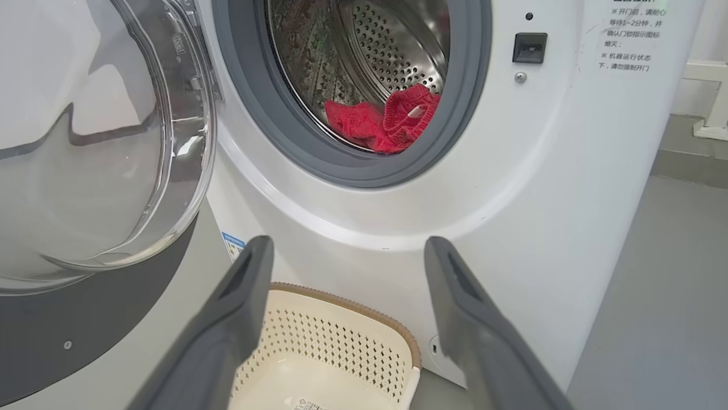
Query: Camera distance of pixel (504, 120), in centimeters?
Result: Approximately 31.3 centimeters.
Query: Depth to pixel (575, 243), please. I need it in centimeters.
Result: Approximately 31.5 centimeters.
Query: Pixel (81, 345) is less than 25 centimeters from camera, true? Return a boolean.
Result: False
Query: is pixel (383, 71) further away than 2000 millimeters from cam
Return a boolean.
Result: False
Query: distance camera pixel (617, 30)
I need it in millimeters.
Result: Approximately 228 millimeters.
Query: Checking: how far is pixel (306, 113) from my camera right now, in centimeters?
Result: Approximately 52.1 centimeters.
